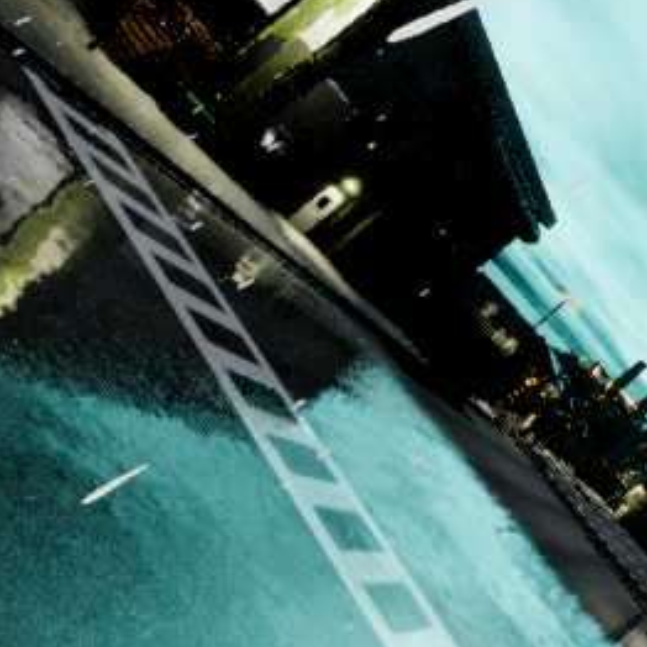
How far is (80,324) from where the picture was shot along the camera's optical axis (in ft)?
33.5

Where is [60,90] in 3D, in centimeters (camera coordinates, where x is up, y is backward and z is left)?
(491, -1791, 524)

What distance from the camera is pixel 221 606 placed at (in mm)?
8050

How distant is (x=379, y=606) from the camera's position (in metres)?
11.4

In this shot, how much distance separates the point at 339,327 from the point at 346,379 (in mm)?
5594

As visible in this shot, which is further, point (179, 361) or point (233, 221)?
point (233, 221)

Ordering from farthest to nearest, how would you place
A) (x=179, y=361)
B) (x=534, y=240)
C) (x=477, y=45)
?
1. (x=534, y=240)
2. (x=477, y=45)
3. (x=179, y=361)

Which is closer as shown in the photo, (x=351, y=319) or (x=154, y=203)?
(x=154, y=203)

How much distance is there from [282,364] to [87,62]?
400 inches

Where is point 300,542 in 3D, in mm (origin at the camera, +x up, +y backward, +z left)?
(-2849, -10762, 200)

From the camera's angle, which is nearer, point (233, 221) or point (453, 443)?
point (233, 221)

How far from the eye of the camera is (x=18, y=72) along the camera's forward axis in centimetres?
1639

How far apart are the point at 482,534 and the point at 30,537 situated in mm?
16757

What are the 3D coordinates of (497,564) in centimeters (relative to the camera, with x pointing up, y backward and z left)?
(-624, -2024, -462)

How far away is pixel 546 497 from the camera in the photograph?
47.1m

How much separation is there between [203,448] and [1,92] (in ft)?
25.4

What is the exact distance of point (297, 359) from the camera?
60.1ft

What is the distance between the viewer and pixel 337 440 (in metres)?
16.0

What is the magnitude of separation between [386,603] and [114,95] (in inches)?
599

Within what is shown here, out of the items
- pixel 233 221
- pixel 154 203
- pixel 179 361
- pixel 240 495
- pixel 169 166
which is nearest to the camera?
pixel 240 495

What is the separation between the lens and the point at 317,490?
12842mm

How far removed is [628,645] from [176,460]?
2438cm

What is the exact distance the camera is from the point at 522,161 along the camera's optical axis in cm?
3700
